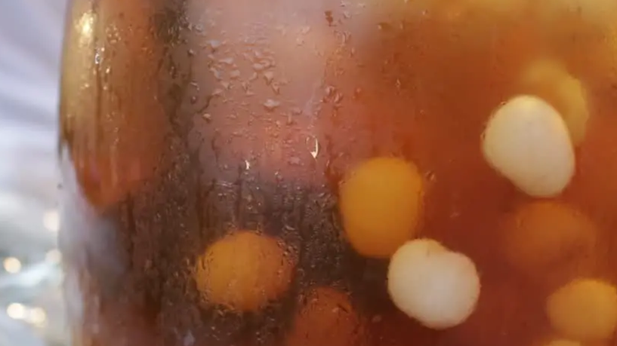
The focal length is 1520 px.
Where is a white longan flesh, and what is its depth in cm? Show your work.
Position in the image: (529, 145)
Endpoints: (503, 104), (559, 192)
Apparent span = sqrt((559 - 503)^2 + (192 - 104)^2) = 104 px
Real span ≈ 2.4 cm
Depth = focal length * real span / apparent span = 1520 * 2.4 / 104 = 35.1 cm
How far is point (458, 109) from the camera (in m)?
0.346
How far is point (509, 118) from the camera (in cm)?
34.7
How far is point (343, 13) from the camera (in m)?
0.346
